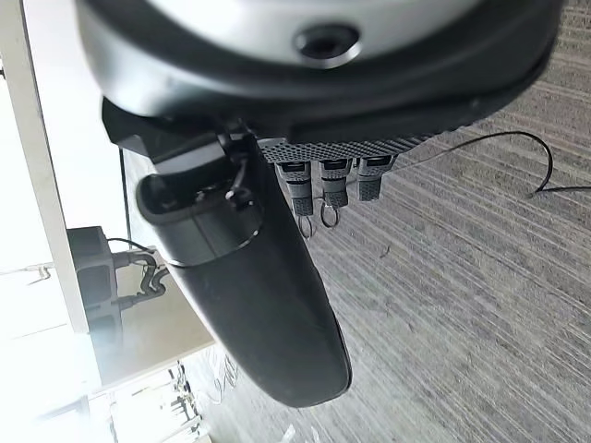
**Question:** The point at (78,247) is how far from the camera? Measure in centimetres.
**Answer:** 104.1 centimetres

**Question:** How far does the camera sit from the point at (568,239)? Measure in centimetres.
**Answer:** 46.4 centimetres

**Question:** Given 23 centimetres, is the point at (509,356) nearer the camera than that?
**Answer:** No

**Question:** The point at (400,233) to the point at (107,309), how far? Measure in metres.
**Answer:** 1.253 metres

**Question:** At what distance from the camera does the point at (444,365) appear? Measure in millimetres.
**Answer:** 650 millimetres

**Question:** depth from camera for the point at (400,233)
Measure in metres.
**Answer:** 0.677 metres

